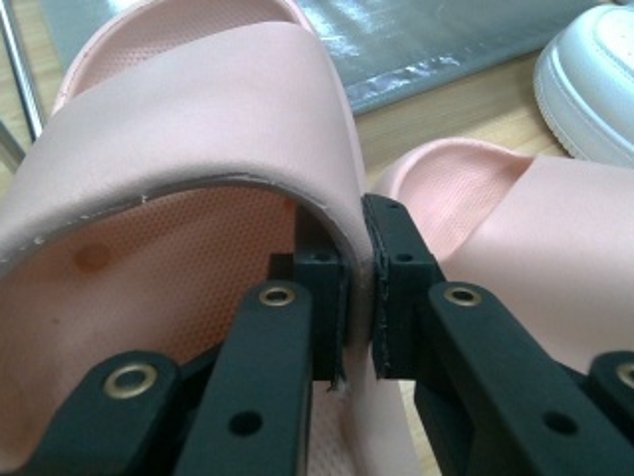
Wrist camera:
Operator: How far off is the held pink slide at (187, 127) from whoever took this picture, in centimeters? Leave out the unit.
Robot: 8.6
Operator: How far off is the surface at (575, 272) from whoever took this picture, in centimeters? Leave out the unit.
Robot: 15.8
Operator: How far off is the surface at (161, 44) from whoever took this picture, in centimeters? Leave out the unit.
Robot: 14.4
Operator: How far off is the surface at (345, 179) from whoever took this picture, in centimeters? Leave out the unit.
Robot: 9.3
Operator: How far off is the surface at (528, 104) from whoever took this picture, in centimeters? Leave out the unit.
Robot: 30.0
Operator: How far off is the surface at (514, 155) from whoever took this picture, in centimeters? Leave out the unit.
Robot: 22.3
